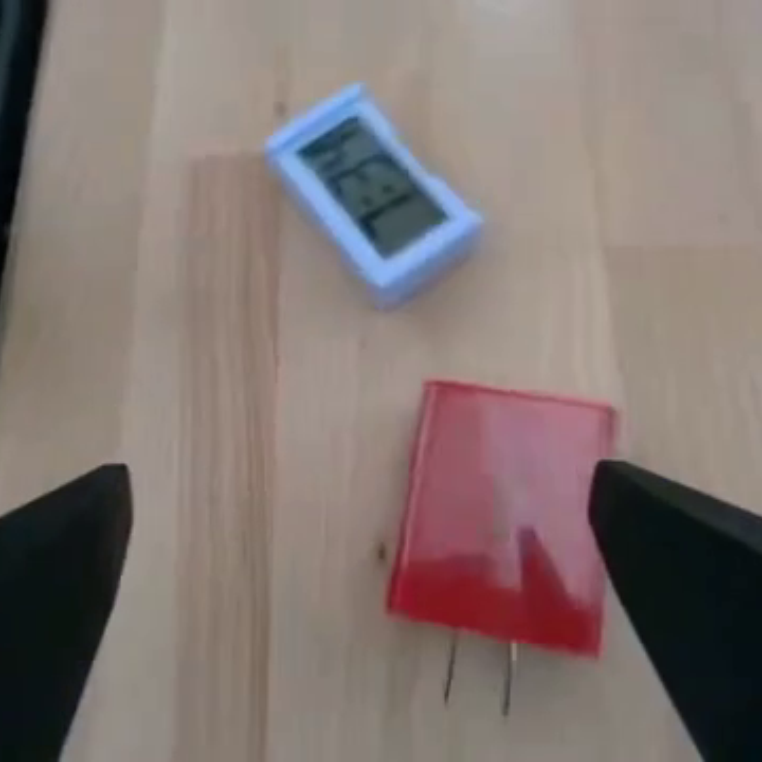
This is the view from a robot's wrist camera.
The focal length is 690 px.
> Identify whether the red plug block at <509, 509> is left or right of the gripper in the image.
Right
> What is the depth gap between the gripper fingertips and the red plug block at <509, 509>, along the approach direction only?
Approximately 1.4in
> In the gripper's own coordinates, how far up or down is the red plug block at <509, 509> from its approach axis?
1.0in down
